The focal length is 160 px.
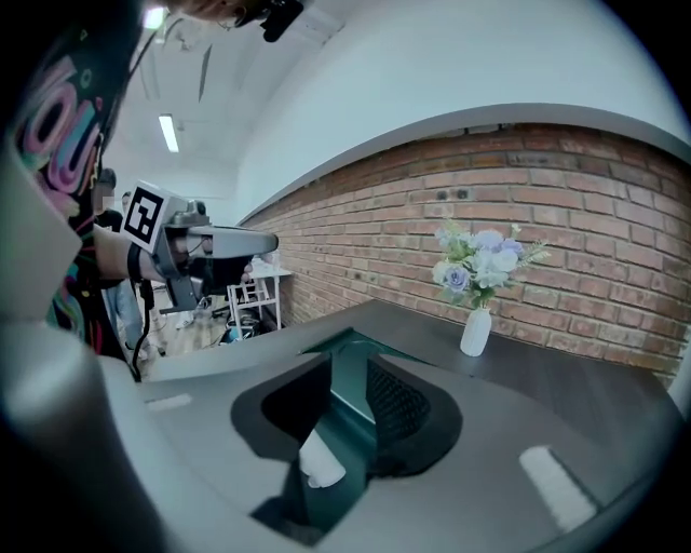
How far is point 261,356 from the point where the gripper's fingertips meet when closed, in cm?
32.4

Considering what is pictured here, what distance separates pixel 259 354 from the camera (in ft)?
1.094

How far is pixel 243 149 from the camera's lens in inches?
99.27

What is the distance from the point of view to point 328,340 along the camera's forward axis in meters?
0.283

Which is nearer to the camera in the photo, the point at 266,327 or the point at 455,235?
the point at 455,235

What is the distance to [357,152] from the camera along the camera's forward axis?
0.626 m

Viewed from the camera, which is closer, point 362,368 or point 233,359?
point 362,368

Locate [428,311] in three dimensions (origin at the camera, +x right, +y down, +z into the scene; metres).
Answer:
(0.306, 0.148, 0.575)

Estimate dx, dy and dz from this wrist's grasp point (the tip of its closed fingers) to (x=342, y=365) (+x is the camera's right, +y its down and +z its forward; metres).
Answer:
(-0.001, 0.092, 0.127)

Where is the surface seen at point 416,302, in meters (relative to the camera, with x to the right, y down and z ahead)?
(0.270, 0.119, 0.609)

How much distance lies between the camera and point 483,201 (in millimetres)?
399

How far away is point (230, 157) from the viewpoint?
109.44 inches

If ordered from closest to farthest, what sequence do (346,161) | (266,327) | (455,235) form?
1. (455,235)
2. (346,161)
3. (266,327)

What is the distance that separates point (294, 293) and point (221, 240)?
132.8 centimetres

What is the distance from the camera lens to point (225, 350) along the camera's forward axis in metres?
0.323

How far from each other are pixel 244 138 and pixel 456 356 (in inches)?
158.45

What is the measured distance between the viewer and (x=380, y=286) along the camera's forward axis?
730 millimetres

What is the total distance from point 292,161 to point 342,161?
508 millimetres

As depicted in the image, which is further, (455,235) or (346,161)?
(346,161)

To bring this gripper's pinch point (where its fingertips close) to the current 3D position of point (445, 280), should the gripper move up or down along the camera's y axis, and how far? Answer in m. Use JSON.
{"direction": "up", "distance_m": 0.040}

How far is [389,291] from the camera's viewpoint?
698 mm

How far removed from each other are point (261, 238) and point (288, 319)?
159.2 cm

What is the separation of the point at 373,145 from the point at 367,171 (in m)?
0.152

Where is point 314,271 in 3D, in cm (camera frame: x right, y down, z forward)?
(-23.2, -0.8, 112.8)

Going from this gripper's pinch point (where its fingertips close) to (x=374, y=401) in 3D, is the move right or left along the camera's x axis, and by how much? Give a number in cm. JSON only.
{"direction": "right", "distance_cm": 2.5}

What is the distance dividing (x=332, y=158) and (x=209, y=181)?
4.002m

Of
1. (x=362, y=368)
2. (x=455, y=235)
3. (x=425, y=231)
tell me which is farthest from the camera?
(x=425, y=231)
